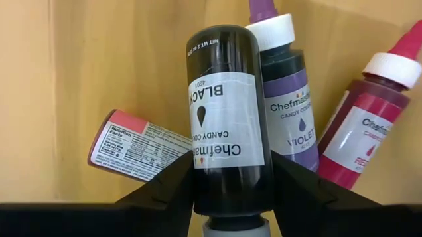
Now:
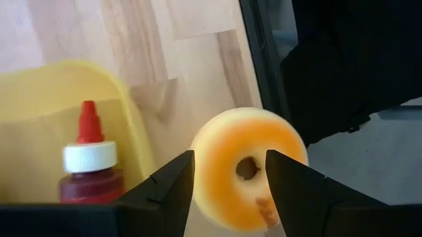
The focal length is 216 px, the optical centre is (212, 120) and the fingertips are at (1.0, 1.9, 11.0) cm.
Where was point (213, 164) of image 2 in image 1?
out of view
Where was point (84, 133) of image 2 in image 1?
[408, 49]
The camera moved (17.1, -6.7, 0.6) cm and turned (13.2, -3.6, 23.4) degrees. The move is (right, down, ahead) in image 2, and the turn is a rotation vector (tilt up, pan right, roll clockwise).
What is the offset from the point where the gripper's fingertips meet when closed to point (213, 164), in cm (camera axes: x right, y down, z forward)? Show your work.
Same point in image 1: out of view, so can't triangulate
Depth by eye ≈ 12.8 cm
Right of the camera = (x − centre x) × depth ÷ focal length = (213 − 212) × 12.8 ÷ 216 = 0.1 cm
Down from the camera = (y − centre y) × depth ÷ focal length = (164 − 120) × 12.8 ÷ 216 = 2.6 cm
Offset = (right, down, depth) − fingertips = (0.1, 2.6, 12.8) − (1.0, 1.9, 11.0) = (-0.9, 0.7, 1.8) cm
Is that point where the fingertips would close? maybe
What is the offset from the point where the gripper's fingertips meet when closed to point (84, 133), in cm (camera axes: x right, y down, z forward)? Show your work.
Same point in image 1: (408, 49)
Lens distortion: small
Without the rotation = (408, 49) rotated by (-13.2, 3.6, -23.4) degrees = (381, 27)
Disparity in x = 381 − 84 = 297 px
Pixels from centre = 381 − 212 = 169 px
Depth = (focal length × move right − pixels from centre × move ahead) ÷ disparity = (216 × 17.1 − 169 × 0.6) ÷ 297 = (3693.6 − 101.4) ÷ 297 = 3592.2 ÷ 297 = 12.1 cm
Right of the camera = (x − centre x) × depth ÷ focal length = (84 − 212) × 12.1 ÷ 216 = -7.2 cm
Down from the camera = (y − centre y) × depth ÷ focal length = (133 − 120) × 12.1 ÷ 216 = 0.7 cm
Offset = (right, down, depth) − fingertips = (-7.2, 0.7, 12.1) − (1.0, 1.9, 11.0) = (-8.2, -1.2, 1.1) cm
Is that point where the fingertips would close? no
